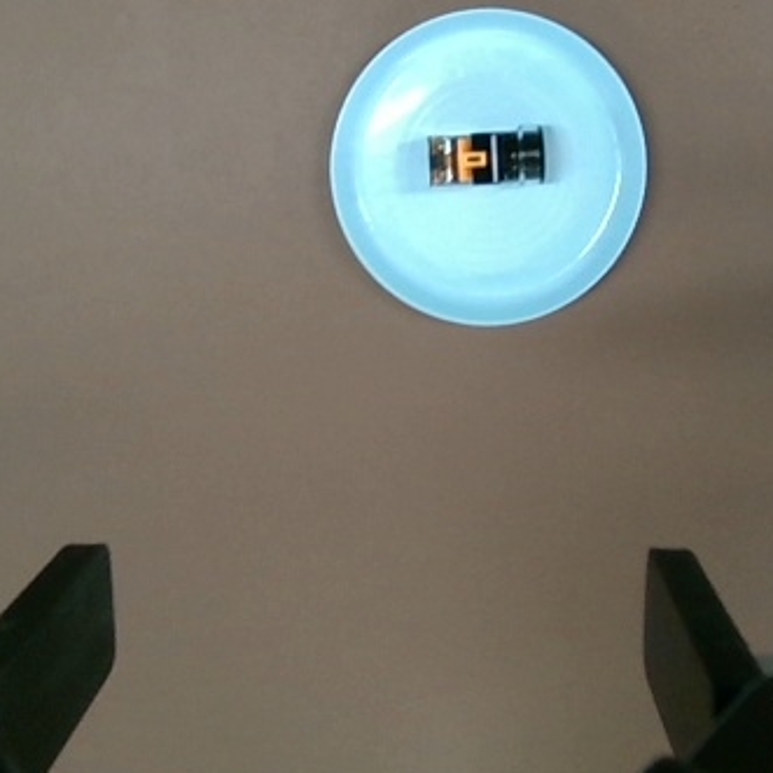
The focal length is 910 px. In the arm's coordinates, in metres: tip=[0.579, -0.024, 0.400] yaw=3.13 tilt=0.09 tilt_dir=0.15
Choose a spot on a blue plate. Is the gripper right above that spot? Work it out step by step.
Blue plate: pixel (500, 255)
Spot straight below the gripper: (481, 291)
Gap right in the picture: about 0.012 m
Gap up in the picture: about 0.021 m
Picture right, in the arm's axes = (cos(yaw), sin(yaw)) = (cos(3.13), sin(3.13)) = (-1.000, 0.012)
Picture up, in the arm's axes = (-sin(yaw), cos(yaw)) = (-0.012, -1.000)
Move = gap right * picture right + gap up * picture up = 0.012 * (-1.000, 0.012) + 0.021 * (-0.012, -1.000) = (-0.012, -0.021) m
Target = tip + move = (0.579, -0.024) + (-0.012, -0.021) = (0.567, -0.045) m
Length of the move = sqrt((-0.012)^2 + (-0.021)^2) = 0.024 m
Lined up (within 0.02 m)? 0.024 >= 0.02, so no
